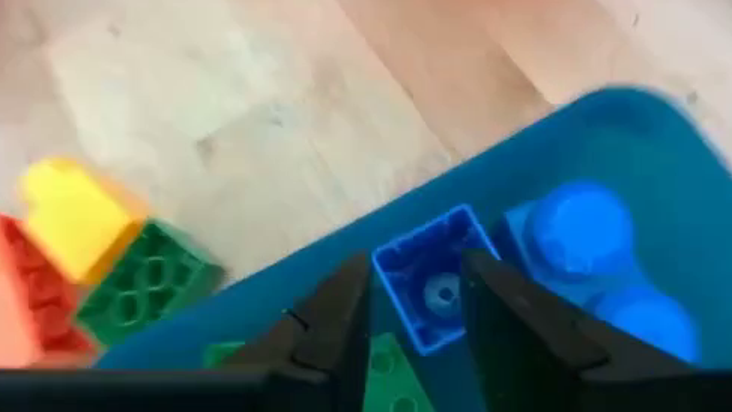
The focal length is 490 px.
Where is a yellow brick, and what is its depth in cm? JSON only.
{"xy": [86, 217], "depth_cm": 18.4}
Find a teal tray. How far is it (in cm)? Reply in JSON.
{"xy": [617, 139], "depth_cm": 14.6}
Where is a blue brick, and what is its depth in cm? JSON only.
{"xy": [417, 262], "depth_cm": 14.2}
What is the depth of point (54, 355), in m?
0.177
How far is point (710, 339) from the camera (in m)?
0.146
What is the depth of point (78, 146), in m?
0.230
